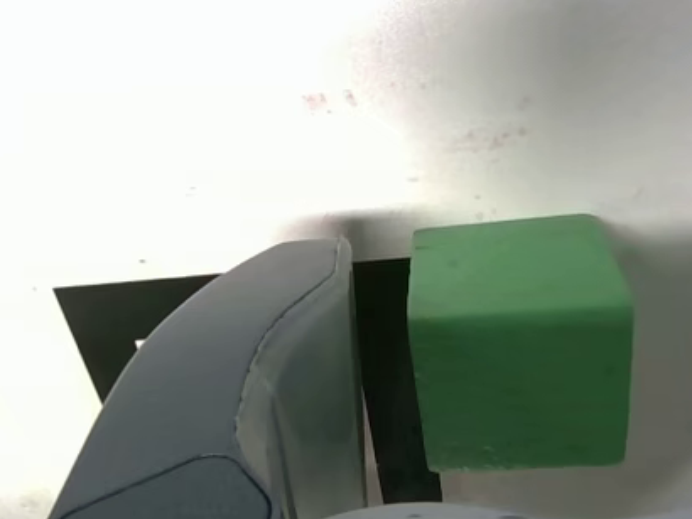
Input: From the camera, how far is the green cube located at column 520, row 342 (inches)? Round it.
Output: Around 5 inches.
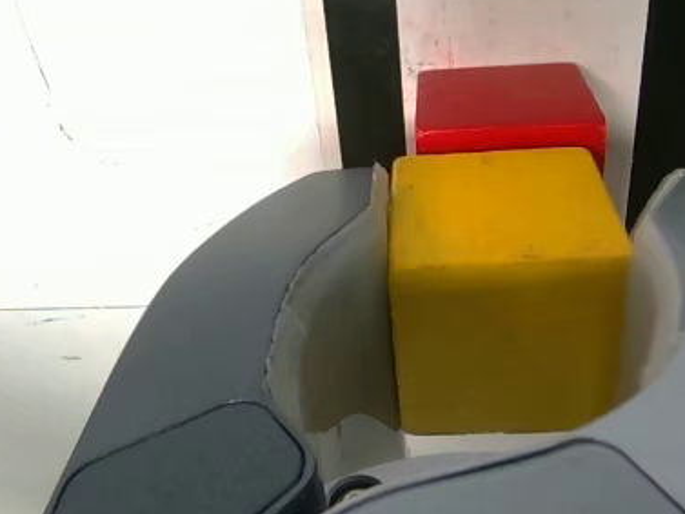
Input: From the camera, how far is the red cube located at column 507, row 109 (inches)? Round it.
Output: Around 6 inches.
